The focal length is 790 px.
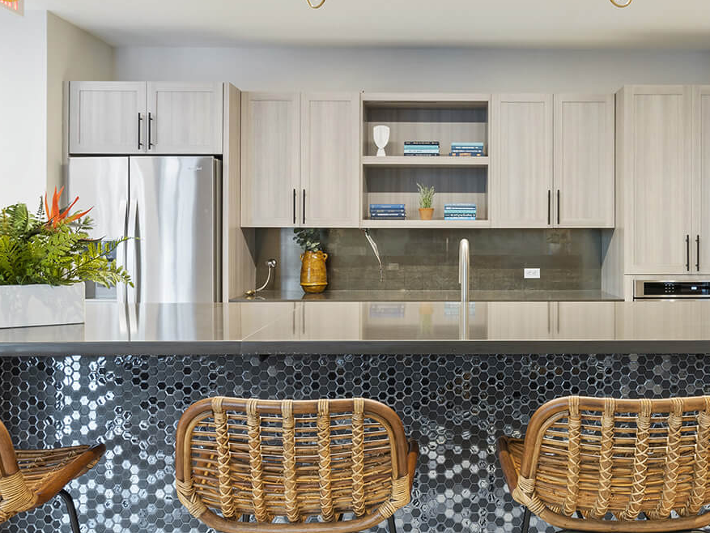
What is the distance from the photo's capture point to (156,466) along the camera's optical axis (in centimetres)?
211

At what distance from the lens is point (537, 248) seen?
5052 millimetres

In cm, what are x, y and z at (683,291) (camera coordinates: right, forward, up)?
(193, 442, -15)

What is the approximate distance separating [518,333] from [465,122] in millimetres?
3489

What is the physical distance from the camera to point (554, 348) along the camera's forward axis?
59.5 inches

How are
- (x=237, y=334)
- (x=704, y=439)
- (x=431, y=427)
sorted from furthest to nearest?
(x=431, y=427), (x=237, y=334), (x=704, y=439)

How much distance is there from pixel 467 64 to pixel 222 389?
3.43 metres

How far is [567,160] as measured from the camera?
4.62 meters

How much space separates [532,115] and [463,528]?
3.13m

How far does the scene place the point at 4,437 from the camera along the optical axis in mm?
1483

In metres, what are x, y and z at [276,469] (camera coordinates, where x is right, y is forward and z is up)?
(-0.14, 1.46, -0.37)

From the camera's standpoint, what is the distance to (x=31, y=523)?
7.13 feet

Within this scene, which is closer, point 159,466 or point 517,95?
point 159,466

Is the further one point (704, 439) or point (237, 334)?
point (237, 334)

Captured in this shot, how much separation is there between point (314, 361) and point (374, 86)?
3.27 m

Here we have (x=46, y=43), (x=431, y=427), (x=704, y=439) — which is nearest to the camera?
(x=704, y=439)

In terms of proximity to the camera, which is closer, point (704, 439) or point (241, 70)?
point (704, 439)

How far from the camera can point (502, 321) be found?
192 cm

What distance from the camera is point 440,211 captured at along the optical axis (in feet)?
16.4

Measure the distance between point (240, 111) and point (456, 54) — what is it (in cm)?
139

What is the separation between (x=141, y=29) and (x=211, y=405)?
3807mm

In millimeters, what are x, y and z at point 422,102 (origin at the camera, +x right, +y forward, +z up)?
(427, 4838, 1014)

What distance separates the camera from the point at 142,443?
211 centimetres
